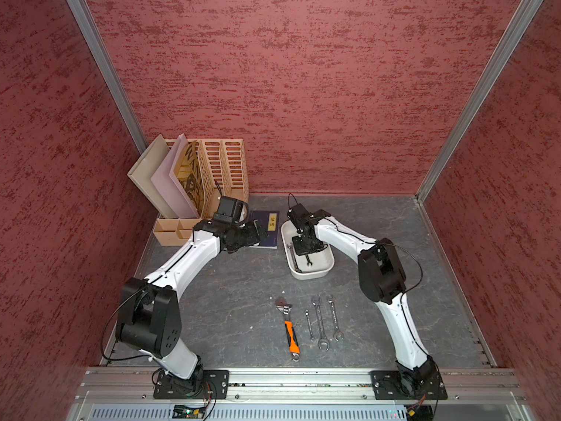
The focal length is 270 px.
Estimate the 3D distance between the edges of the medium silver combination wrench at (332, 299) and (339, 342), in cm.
13.4
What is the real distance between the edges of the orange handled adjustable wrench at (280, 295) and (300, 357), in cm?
20.1
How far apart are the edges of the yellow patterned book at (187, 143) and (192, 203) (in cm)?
22.6
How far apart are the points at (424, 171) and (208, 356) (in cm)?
111.3
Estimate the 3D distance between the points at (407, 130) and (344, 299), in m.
0.674
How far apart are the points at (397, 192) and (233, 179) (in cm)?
77.3
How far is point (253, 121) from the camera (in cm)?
98.4
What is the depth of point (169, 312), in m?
0.446
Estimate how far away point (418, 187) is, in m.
1.239
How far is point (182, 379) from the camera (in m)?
0.637
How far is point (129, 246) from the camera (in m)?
1.009
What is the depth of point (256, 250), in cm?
104.1
